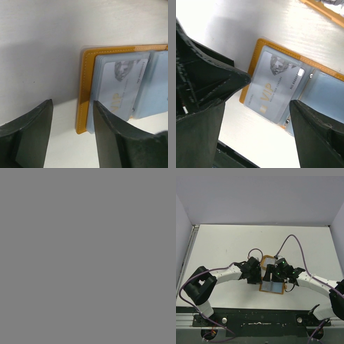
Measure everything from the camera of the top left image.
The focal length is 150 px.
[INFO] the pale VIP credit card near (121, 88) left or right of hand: right
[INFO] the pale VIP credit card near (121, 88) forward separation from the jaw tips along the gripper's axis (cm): 1.9
